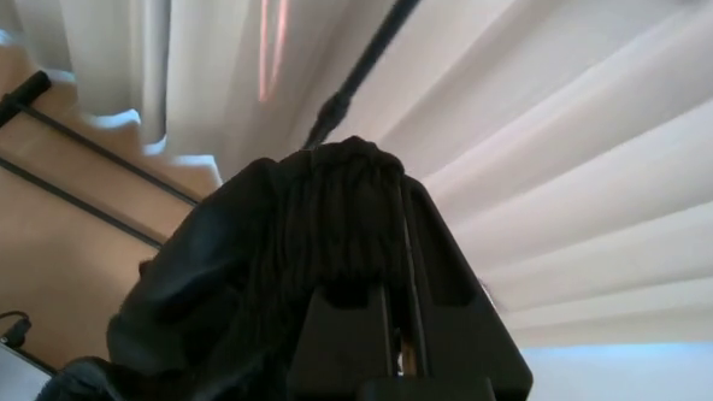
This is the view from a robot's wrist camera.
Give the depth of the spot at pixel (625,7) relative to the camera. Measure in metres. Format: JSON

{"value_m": 0.464}

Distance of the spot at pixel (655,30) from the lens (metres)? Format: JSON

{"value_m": 0.462}

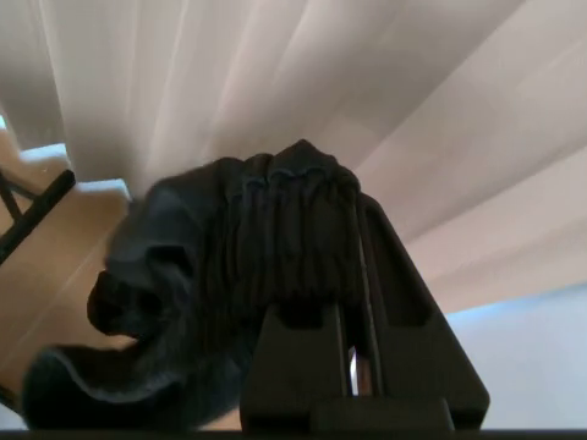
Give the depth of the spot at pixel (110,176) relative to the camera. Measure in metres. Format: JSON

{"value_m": 1.216}

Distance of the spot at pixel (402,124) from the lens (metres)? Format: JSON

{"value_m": 0.561}

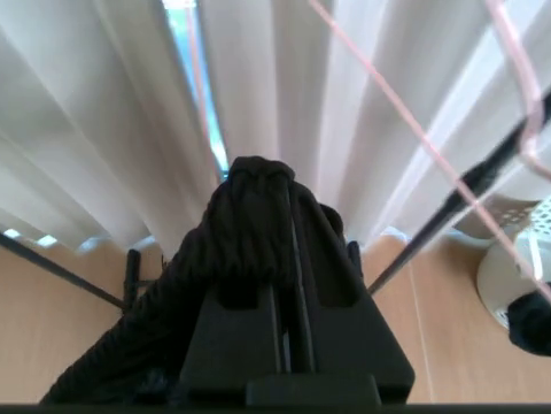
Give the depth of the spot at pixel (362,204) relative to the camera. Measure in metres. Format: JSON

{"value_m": 1.045}

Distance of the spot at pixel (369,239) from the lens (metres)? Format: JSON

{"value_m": 1.210}

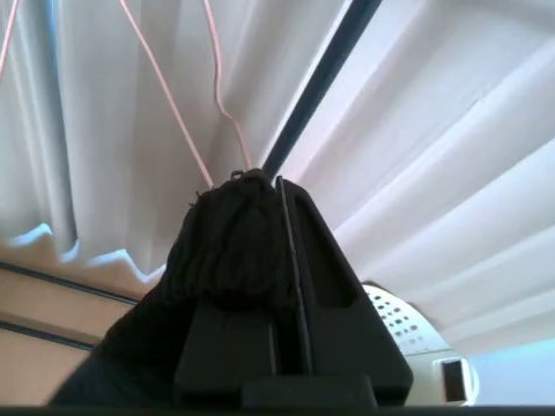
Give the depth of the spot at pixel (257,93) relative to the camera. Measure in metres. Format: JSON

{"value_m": 0.641}

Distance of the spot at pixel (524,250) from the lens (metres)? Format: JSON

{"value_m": 0.855}

